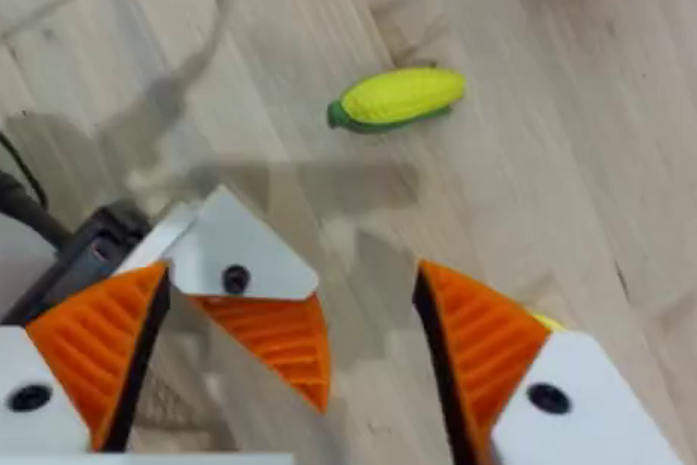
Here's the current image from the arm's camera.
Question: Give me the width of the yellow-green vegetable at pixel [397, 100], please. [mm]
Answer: 35 mm.

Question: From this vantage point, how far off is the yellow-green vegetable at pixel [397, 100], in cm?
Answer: 34.8 cm.

